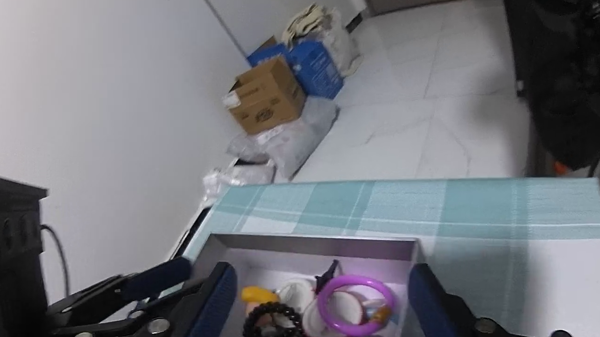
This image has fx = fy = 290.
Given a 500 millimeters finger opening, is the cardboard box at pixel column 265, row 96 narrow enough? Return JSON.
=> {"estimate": true}
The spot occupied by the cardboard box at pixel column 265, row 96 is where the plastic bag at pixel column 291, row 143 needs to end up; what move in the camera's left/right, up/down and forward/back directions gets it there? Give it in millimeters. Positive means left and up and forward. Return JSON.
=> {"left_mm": 104, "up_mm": 182, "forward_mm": -9}
